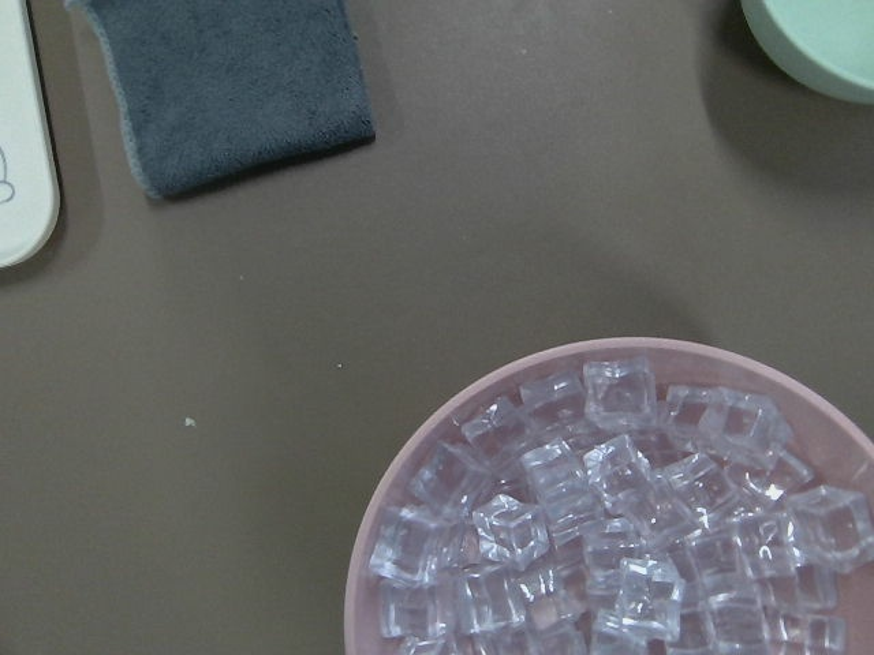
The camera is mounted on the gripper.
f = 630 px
Operator: Suppose a robot drags the pale green bowl at (811, 55) a little to the left. Relative to the image, is that toward the centre or away from the centre?
Robot: Toward the centre.
Operator: For a narrow frame that holds only half the photo, left or right, which half should go in so the part of the pale green bowl at (811, 55) is excluded?
Robot: Left.
